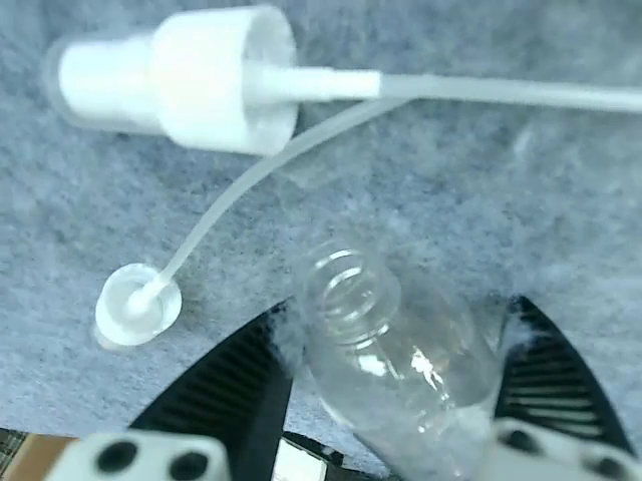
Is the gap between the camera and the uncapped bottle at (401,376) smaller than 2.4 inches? No.
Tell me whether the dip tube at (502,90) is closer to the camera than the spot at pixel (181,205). Yes.
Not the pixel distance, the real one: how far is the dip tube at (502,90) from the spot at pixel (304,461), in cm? 23.0
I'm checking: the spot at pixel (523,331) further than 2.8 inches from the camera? Yes.
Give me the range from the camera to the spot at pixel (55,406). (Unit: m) 0.296
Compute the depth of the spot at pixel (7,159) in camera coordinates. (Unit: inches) 4.7
